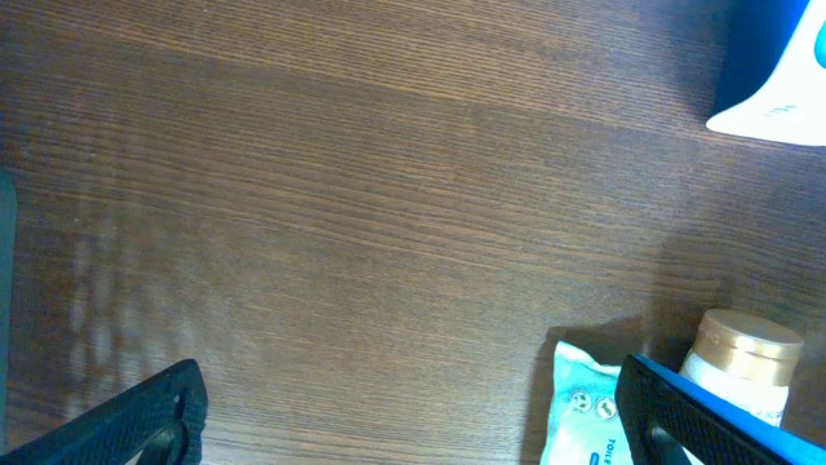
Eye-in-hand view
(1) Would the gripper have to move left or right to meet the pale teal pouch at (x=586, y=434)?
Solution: Right.
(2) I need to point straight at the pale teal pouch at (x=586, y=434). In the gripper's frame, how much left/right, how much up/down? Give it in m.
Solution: Right 0.113 meters and down 0.165 meters.
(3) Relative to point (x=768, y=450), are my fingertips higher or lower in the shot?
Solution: Higher.
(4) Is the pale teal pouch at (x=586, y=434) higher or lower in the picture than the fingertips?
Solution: Lower.
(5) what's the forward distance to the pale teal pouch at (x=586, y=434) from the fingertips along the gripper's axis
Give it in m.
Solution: 0.116 meters.
